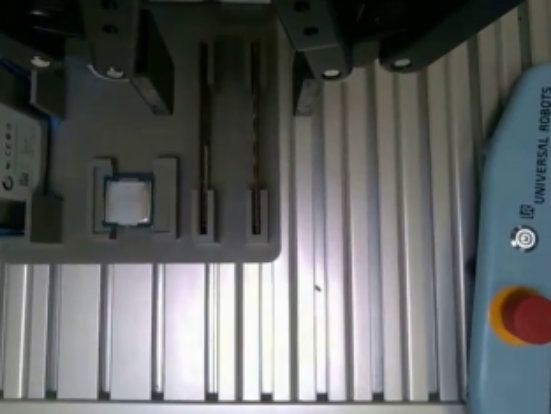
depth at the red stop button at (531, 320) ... 23.7 centimeters
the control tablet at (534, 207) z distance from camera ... 26.3 centimeters
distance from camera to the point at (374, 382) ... 28.5 centimeters
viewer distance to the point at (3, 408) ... 27.8 centimeters
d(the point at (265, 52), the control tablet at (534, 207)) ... 20.8 centimeters
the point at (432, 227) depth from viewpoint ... 29.5 centimeters
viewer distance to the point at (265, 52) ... 28.1 centimeters
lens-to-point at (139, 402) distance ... 27.9 centimeters
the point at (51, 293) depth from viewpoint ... 28.9 centimeters
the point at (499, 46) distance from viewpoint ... 30.9 centimeters
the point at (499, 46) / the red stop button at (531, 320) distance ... 20.4 centimeters
